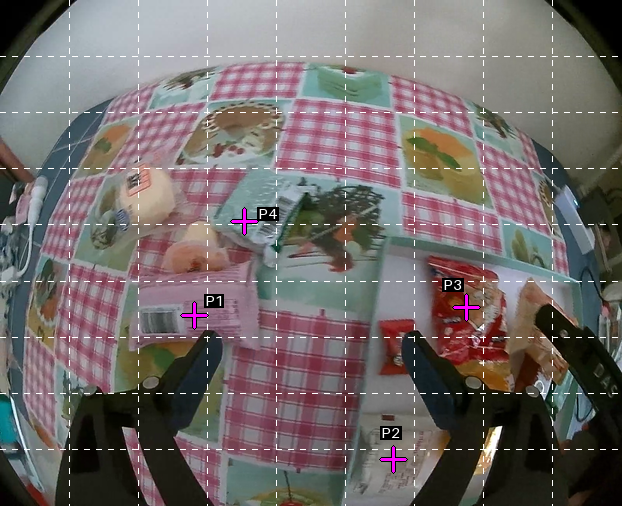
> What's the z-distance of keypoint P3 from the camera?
143 mm
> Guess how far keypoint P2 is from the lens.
119 mm
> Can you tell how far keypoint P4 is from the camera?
168 mm
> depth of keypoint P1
138 mm
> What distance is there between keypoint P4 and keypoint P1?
76 mm
